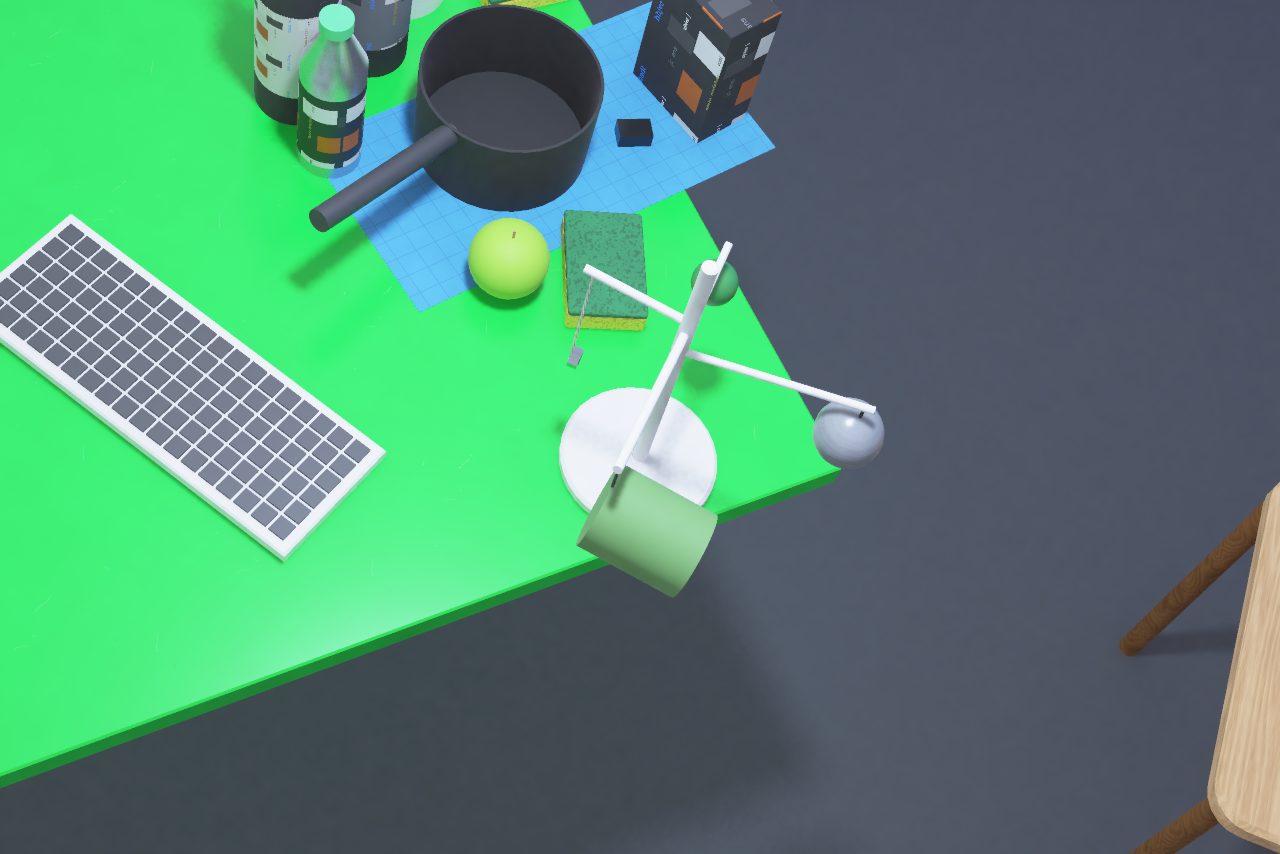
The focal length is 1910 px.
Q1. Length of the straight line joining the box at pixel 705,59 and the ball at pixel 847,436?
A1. 0.46 m

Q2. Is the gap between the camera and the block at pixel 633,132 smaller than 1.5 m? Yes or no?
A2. no

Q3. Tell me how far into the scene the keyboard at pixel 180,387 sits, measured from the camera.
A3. 1.61 m

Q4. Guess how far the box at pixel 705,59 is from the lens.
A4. 1.77 m

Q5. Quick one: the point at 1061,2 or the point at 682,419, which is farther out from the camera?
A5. the point at 1061,2

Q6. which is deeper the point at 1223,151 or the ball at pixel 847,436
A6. the point at 1223,151

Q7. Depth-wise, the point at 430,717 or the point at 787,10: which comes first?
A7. the point at 430,717

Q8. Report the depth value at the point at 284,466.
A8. 1.60 m

